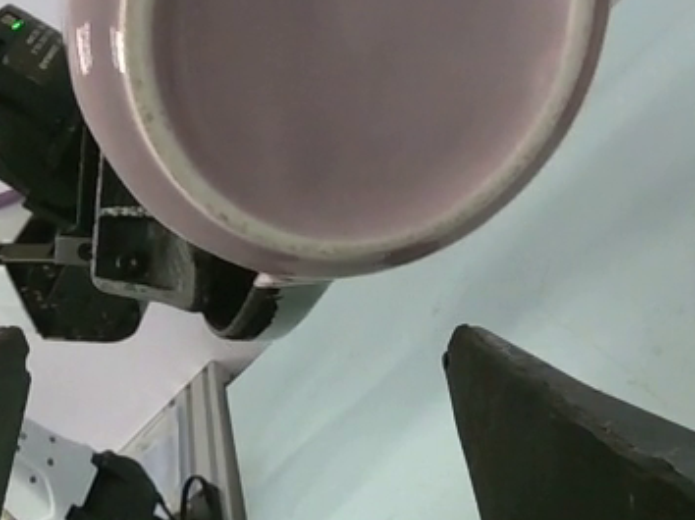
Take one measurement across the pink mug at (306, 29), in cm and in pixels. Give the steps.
True span ≈ 7.7 cm
Edges: (65, 29), (603, 29)
Apparent span = 603 - 65 = 538 px
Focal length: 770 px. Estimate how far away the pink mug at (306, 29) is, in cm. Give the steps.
Depth = focal length * true span / apparent span = 770 * 7.7 / 538 = 11.0 cm
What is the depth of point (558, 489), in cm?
9.8
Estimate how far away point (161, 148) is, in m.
0.105
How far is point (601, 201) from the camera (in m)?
0.565
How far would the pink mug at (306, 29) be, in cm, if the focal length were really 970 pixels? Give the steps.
Depth = focal length * true span / apparent span = 970 * 7.7 / 538 = 13.9 cm
